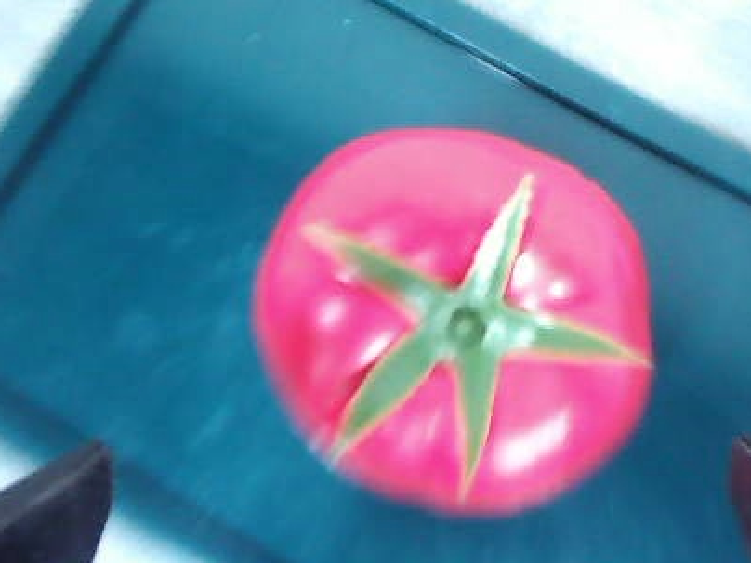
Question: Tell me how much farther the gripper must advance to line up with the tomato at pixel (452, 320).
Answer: 3 cm

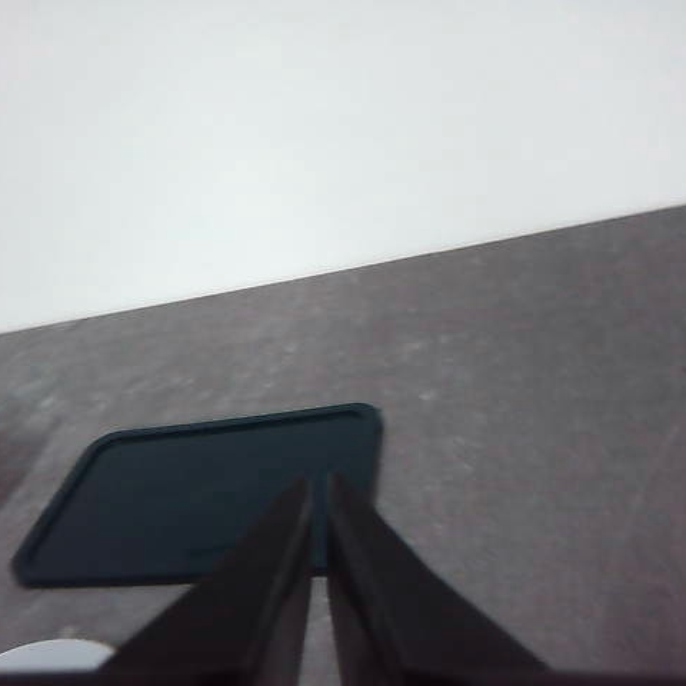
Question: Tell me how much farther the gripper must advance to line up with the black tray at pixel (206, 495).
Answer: 30 cm

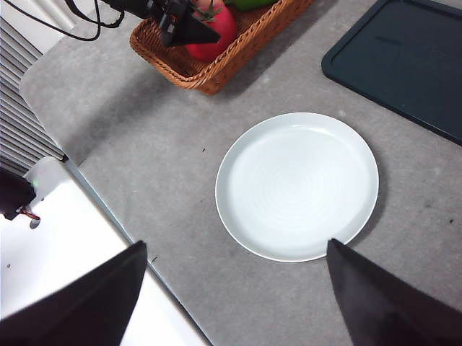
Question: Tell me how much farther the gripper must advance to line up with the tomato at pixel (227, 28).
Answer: 41 cm

